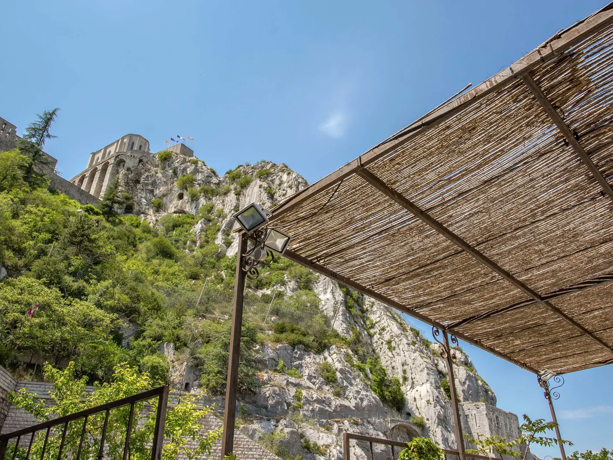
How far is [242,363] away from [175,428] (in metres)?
10.6

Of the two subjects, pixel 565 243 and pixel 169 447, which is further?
pixel 169 447

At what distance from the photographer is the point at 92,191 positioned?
134ft

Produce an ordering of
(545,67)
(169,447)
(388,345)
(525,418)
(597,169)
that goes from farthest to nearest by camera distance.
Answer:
(388,345) > (169,447) > (525,418) > (597,169) > (545,67)

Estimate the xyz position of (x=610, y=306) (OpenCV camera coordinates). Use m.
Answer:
(3.40, 0.86, 4.95)

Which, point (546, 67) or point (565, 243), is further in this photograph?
point (565, 243)

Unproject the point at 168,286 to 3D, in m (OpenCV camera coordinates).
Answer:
(-7.67, 3.11, 23.86)

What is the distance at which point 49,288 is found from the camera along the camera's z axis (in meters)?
16.1

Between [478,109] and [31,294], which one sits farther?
[31,294]

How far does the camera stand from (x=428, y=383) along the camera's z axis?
23.4m

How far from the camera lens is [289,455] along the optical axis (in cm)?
1485

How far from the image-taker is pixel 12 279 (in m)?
14.5

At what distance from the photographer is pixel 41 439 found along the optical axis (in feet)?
24.4

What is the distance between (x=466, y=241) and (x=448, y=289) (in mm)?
857

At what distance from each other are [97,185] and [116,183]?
5856 mm

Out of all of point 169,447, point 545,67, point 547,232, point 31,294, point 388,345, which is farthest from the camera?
point 388,345

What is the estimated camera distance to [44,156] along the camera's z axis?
95.6 feet

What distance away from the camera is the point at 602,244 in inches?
157

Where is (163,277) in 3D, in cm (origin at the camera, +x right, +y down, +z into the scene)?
(-866, 290, 2598)

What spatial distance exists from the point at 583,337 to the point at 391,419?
54.0 ft

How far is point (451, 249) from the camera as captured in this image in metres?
4.04

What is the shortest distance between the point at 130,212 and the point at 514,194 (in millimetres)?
37917

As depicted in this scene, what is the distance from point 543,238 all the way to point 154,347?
16274 mm
